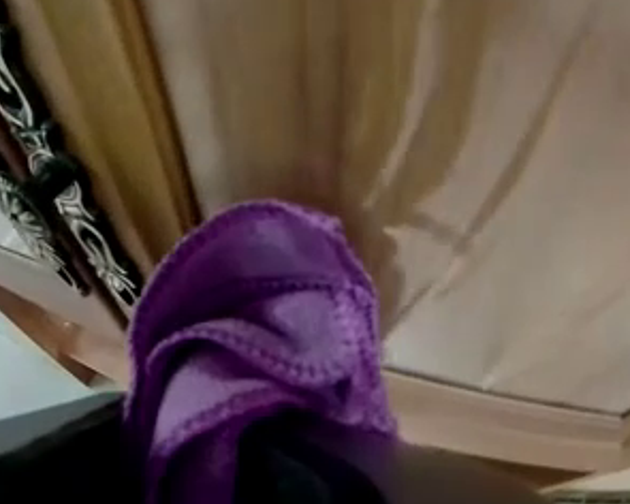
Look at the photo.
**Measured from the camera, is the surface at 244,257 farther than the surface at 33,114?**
Yes

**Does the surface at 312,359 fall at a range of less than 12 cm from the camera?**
Yes

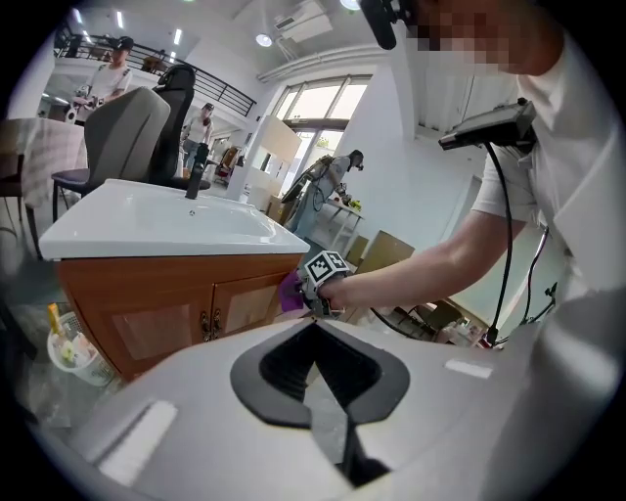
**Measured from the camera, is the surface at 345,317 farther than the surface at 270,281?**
Yes

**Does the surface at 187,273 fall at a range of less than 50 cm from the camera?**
Yes

